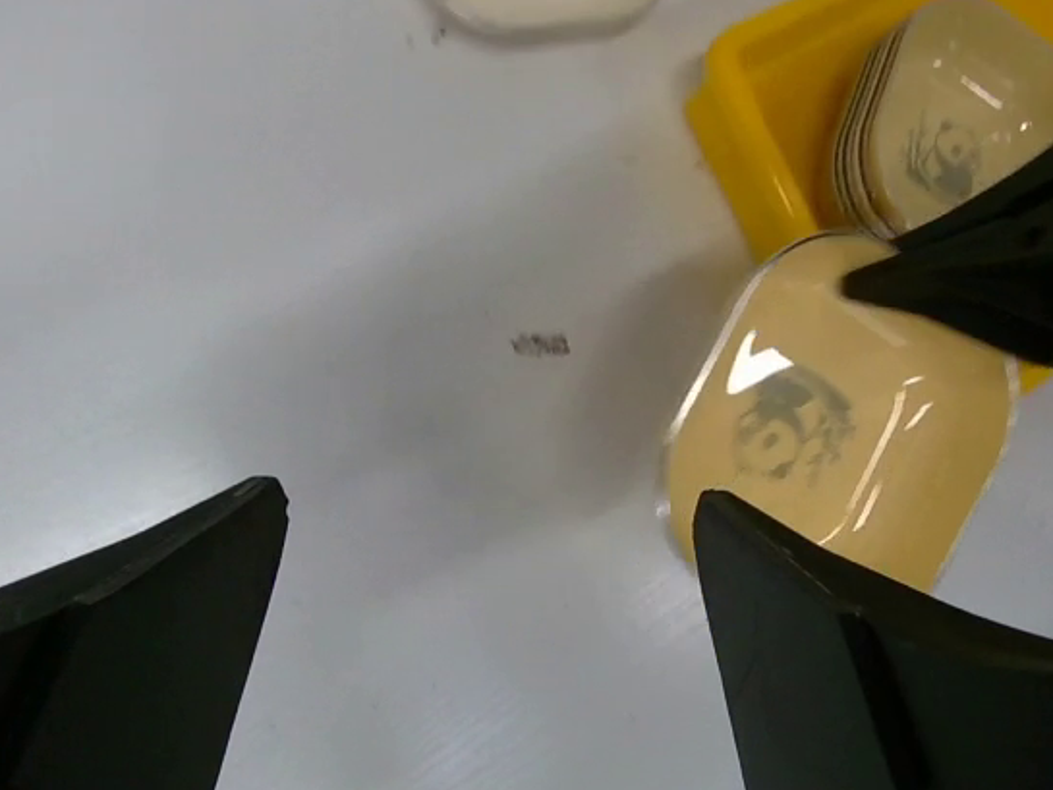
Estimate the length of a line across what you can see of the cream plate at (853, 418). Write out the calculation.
Real size ~ 12.5 cm
Opposite edges: (709, 359), (976, 499)
Size in pixels = sqrt((976 - 709)**2 + (499 - 359)**2) = 301 px
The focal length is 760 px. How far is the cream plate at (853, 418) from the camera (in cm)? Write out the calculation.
Depth = focal length * real size / size in pixels = 760 * 12.5 / 301 = 31.6 cm
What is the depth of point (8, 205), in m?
0.326
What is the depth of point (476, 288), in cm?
38.7
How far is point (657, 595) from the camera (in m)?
0.413
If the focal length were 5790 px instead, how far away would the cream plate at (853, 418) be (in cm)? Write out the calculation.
Depth = focal length * real size / size in pixels = 5790 * 12.5 / 301 = 240.4 cm
